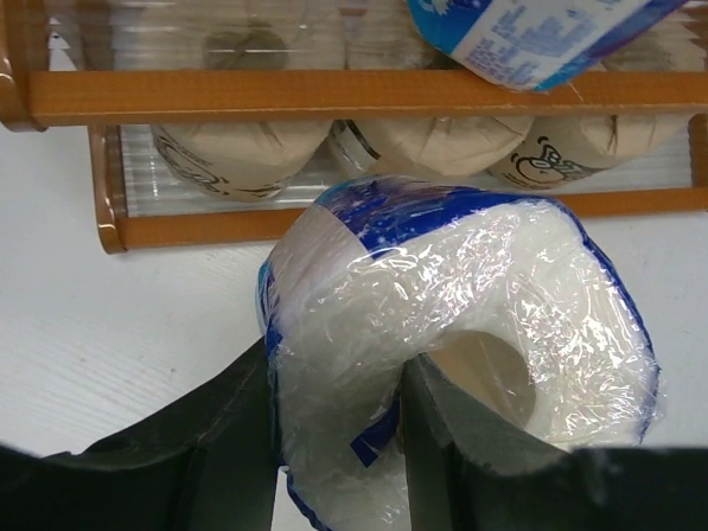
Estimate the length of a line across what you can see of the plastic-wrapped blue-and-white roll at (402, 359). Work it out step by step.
True size: about 9.2 cm
Edge pixels: (278, 427), (600, 252)
Size in the image = sqrt((600 - 278)^2 + (427 - 252)^2) = 366 px
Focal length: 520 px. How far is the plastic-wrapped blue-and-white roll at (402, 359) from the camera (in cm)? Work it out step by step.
Depth = focal length * true size / size in the image = 520 * 9.2 / 366 = 13.1 cm
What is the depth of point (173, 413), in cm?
8.8
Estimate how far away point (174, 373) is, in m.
0.36
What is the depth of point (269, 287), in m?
0.14
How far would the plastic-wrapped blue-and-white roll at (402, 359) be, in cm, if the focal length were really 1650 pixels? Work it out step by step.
Depth = focal length * true size / size in the image = 1650 * 9.2 / 366 = 41.5 cm
